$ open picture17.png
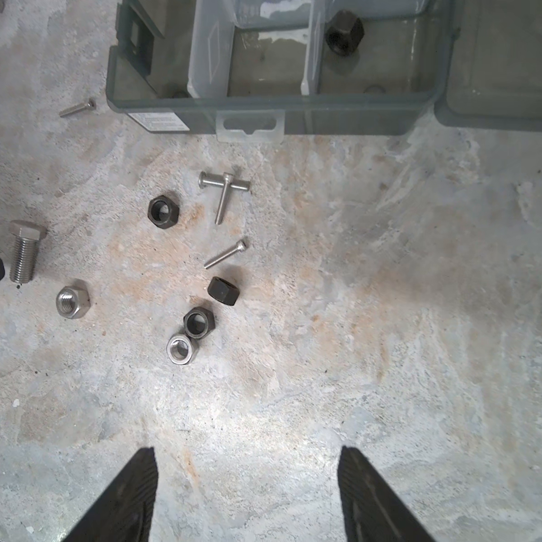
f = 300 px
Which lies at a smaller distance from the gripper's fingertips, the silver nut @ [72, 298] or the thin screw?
the thin screw

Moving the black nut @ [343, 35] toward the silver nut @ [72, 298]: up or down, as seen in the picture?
down

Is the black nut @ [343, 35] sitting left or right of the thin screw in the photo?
right

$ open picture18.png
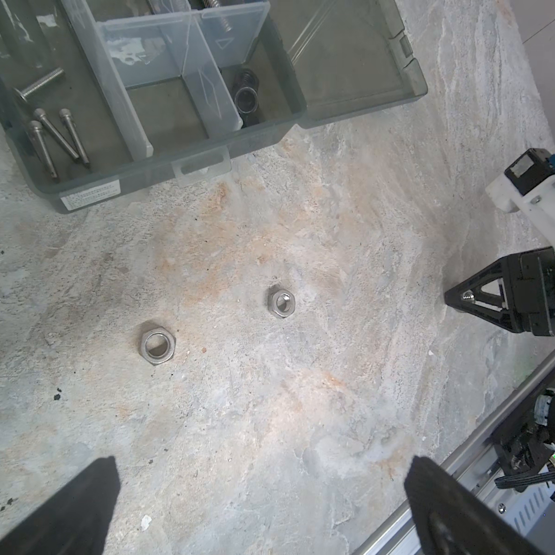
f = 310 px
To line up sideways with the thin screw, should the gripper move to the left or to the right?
left

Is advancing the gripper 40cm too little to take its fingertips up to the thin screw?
no

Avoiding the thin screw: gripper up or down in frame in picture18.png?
down

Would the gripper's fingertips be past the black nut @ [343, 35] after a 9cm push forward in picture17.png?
no

